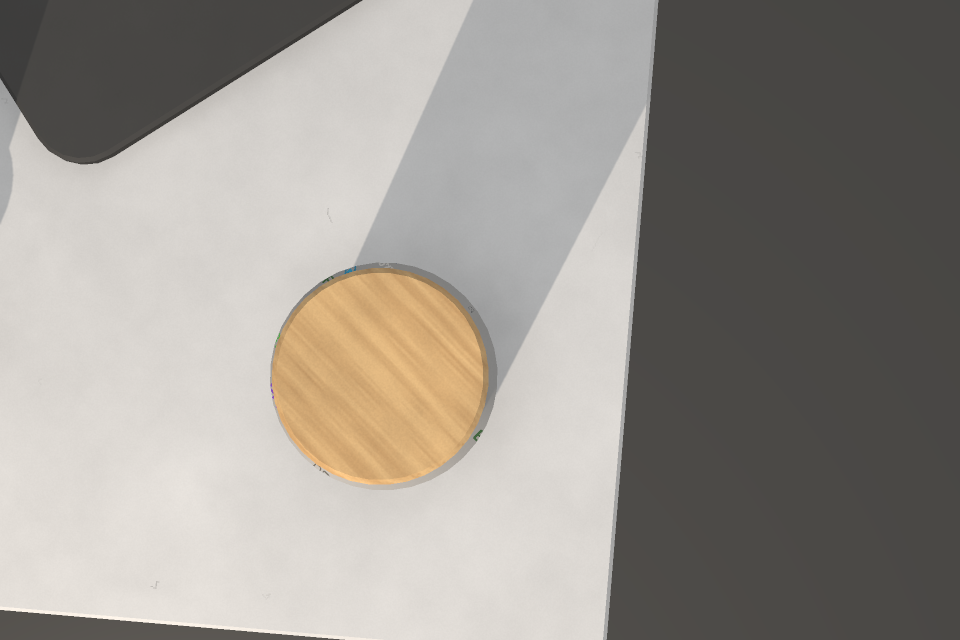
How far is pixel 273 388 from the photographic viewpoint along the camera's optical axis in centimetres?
50.4

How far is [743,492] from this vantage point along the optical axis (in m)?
1.352

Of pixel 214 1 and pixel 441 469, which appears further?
pixel 214 1

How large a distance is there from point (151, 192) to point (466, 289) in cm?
16.2

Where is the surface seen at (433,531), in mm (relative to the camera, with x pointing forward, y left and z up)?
(652, 23, -103)

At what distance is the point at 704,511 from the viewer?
135.1 cm

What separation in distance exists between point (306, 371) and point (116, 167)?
216 millimetres

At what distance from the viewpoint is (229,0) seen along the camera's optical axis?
0.653 meters

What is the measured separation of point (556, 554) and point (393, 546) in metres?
0.079

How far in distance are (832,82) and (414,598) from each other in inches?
35.43

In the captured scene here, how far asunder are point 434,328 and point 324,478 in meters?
0.177

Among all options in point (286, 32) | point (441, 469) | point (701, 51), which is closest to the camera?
point (441, 469)

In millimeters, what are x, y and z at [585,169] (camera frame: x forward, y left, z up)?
(660, -52, 74)

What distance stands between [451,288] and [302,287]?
154 mm

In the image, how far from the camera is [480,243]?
2.160 ft

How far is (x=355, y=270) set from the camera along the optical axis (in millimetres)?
523

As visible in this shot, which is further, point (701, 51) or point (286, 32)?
point (701, 51)

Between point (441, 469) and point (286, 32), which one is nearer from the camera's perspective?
point (441, 469)

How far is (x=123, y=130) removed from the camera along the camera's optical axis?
0.651 meters

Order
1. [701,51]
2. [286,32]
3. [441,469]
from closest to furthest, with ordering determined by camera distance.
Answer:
[441,469] < [286,32] < [701,51]

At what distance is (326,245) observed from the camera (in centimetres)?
65.8

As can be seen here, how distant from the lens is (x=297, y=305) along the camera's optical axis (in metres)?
0.523

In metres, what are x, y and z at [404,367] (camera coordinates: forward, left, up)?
(0.503, 0.028, -0.018)
